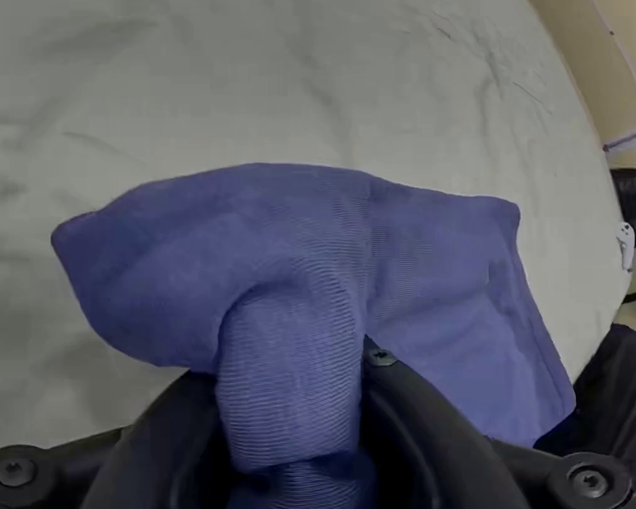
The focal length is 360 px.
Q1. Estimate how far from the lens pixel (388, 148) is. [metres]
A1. Looks like 0.216 metres.

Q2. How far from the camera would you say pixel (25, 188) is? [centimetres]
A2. It's 9.8 centimetres away.

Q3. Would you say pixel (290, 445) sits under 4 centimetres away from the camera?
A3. No

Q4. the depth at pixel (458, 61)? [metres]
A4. Maybe 0.317 metres.

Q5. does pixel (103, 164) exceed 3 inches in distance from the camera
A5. Yes

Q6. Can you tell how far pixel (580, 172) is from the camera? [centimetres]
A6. Pixel (580, 172) sits about 58.6 centimetres away.

